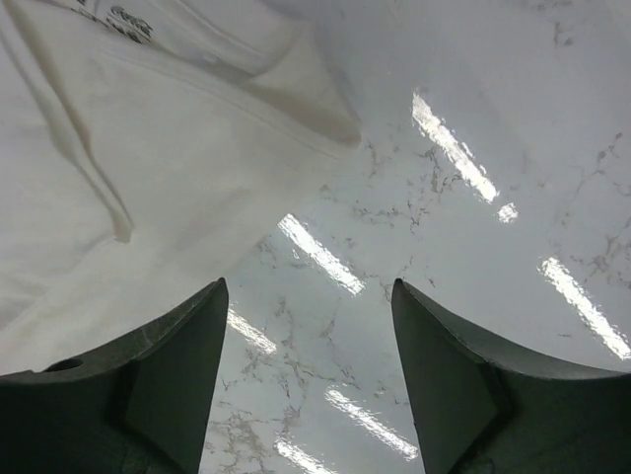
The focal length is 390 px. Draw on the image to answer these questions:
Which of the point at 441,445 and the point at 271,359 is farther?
the point at 271,359

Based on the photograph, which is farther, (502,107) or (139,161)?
(139,161)

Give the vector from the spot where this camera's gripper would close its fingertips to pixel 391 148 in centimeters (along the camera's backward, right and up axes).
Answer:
(-4.1, 4.0, 6.5)

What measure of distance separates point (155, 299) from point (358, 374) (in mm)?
146

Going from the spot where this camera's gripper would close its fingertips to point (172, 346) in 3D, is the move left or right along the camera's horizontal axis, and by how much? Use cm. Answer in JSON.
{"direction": "left", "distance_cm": 3.1}

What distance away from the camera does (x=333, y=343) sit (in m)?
0.255

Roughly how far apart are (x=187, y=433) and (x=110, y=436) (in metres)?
0.042

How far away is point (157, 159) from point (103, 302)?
114 millimetres

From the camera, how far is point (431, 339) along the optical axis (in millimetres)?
100

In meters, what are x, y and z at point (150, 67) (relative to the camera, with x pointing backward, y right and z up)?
(-0.180, -0.077, 0.080)

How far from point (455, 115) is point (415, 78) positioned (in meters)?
0.026

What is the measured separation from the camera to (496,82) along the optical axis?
172 millimetres

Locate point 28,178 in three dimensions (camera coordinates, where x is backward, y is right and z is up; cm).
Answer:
(-20.0, -15.0, 3.1)

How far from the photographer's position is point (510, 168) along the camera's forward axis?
18.9cm

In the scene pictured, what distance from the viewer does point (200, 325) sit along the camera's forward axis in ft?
0.372

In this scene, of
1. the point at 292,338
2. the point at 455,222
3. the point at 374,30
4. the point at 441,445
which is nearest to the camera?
the point at 441,445

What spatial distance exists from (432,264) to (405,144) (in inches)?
2.83

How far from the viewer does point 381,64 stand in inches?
6.77

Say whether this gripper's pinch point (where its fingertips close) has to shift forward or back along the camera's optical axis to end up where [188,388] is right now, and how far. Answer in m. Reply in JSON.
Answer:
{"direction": "back", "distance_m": 0.047}

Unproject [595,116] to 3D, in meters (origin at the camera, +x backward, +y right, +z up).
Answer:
(-0.176, 0.130, 0.056)

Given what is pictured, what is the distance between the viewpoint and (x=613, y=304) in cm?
22.3

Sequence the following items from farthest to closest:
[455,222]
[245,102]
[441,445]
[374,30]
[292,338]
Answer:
[292,338]
[455,222]
[245,102]
[374,30]
[441,445]

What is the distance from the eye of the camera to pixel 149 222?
8.78 inches

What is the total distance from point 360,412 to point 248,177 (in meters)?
0.193

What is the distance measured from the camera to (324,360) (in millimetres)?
263

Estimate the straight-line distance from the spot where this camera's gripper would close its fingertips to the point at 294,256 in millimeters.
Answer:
77
